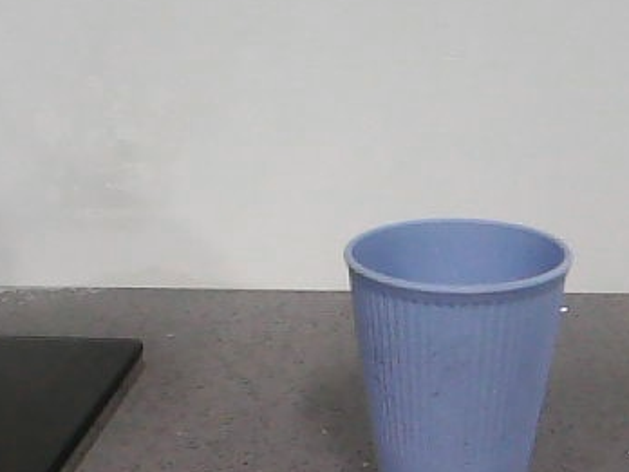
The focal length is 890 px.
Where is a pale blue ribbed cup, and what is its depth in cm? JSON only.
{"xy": [456, 297], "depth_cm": 28.6}
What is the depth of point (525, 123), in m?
0.538
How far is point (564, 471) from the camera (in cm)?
38.1
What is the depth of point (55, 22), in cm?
54.0
